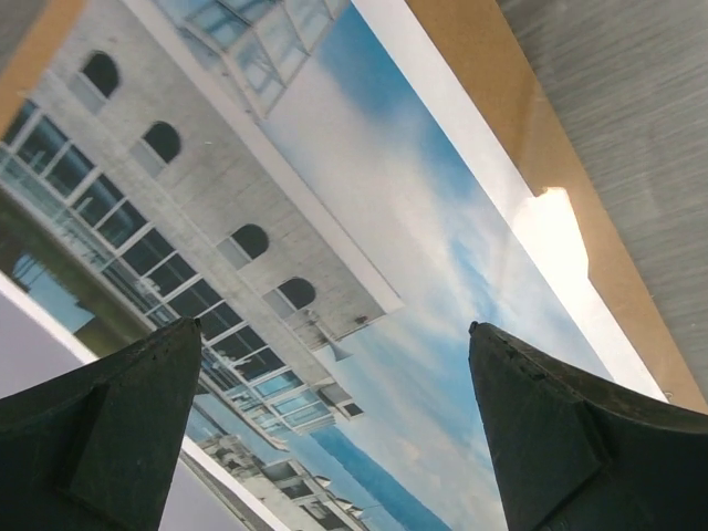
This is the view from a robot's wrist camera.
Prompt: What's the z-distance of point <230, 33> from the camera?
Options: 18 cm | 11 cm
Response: 18 cm

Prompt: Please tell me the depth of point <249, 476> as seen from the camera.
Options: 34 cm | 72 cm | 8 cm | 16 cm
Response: 34 cm

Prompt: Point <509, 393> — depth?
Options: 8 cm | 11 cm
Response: 11 cm

